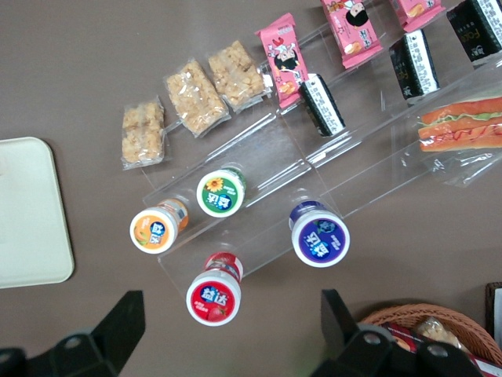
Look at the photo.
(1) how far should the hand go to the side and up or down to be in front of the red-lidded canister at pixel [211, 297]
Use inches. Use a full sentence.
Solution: Relative to where the gripper currently aims, the red-lidded canister at pixel [211, 297] lies 1.4 inches to the left and 2.9 inches down.
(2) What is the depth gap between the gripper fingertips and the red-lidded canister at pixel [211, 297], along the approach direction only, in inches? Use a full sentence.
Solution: The forward offset of the red-lidded canister at pixel [211, 297] from the gripper's fingertips along the approach axis is 5.5 inches.
